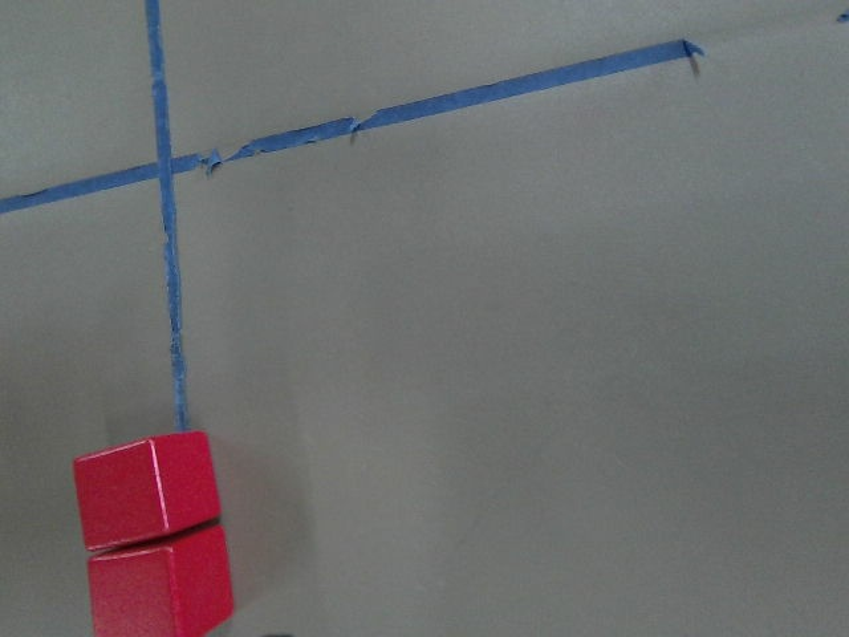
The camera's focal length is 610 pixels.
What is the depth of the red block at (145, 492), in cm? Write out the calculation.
True span ≈ 4.9 cm
Edges: (136, 441), (154, 537)
Apparent span = √((154 − 136)² + (537 − 441)²) = 98 px
Depth = focal length × true span ÷ apparent span = 610 × 4.9 ÷ 98 = 30.5 cm
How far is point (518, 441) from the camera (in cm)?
32.0
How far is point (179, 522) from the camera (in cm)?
31.6
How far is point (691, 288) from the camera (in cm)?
30.7
